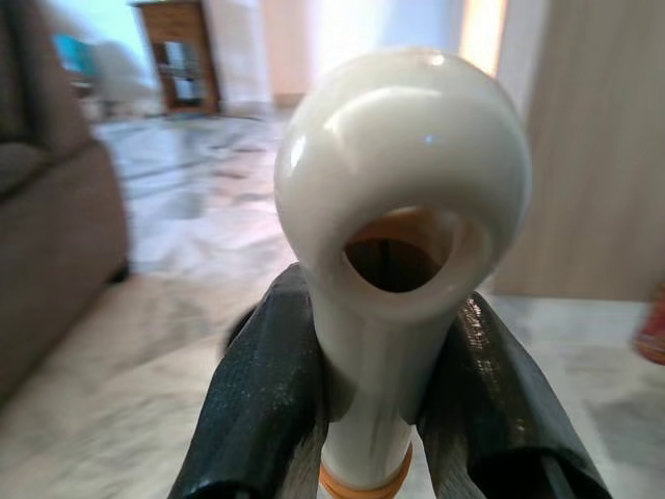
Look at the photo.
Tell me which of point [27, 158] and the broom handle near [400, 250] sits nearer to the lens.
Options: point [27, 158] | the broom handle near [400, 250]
the broom handle near [400, 250]
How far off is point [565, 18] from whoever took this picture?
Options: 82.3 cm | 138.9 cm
82.3 cm
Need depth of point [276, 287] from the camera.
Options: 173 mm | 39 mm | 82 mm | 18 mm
82 mm
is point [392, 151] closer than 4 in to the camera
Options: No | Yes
Yes
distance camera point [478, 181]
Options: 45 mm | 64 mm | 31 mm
64 mm
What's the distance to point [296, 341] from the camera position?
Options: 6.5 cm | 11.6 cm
6.5 cm
